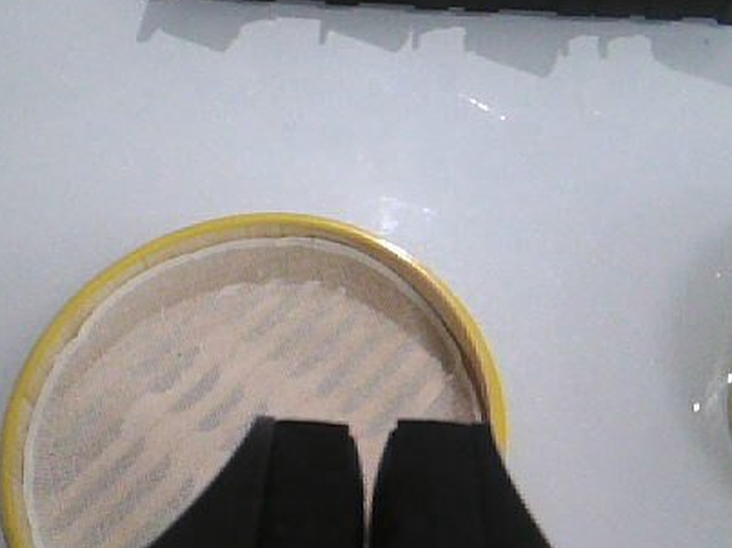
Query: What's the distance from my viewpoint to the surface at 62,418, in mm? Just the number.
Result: 422
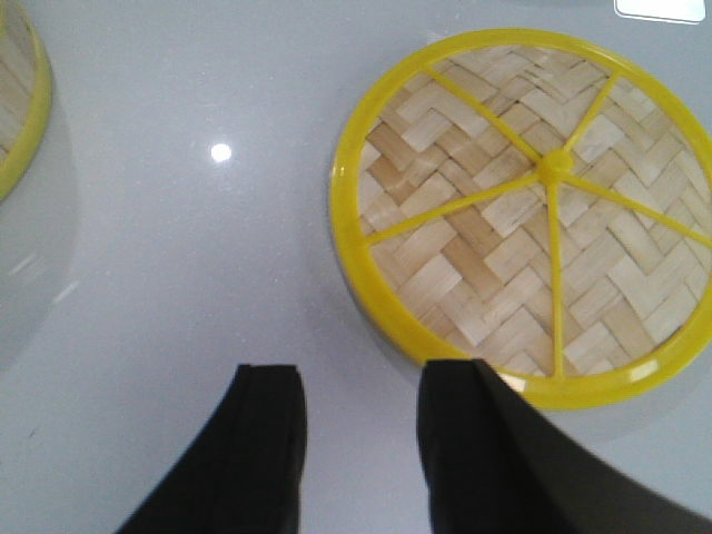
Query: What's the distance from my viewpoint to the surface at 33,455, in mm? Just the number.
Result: 260
